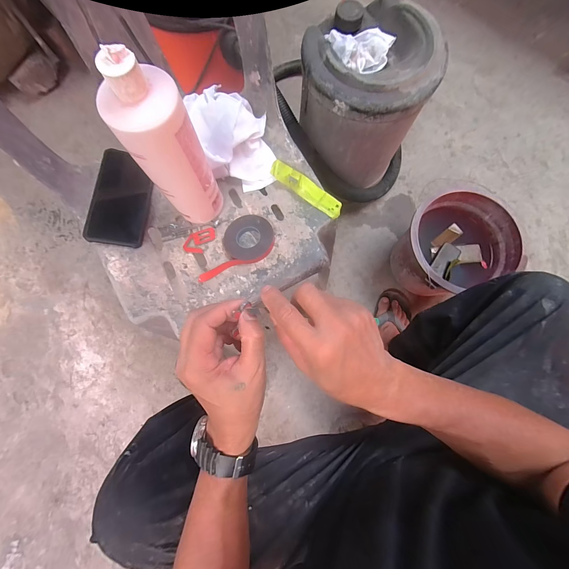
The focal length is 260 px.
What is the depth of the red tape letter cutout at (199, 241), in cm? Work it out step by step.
Opposite edges: (211, 227), (188, 253)
Physical span parallel to the image plane ~ 5.9 cm
Span in pixels = sqrt((211 - 188)**2 + (253 - 227)**2) = 35 px
Depth = focal length * physical span / span in pixels = 260 * 5.9 / 35 = 43.8 cm
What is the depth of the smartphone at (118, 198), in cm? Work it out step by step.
Opposite edges: (128, 153), (104, 244)
Physical span parallel to the image plane ~ 15.9 cm
Span in pixels = sqrt((128 - 104)**2 + (244 - 153)**2) = 94 px
Depth = focal length * physical span / span in pixels = 260 * 15.9 / 94 = 44.0 cm
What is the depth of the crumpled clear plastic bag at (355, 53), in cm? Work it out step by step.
Opposite edges: (325, 39), (395, 36)
Physical span parallel to the image plane ~ 14.0 cm
Span in pixels = sqrt((395 - 325)**2 + (39 - 36)**2) = 70 px
Depth = focal length * physical span / span in pixels = 260 * 14.0 / 70 = 52.0 cm
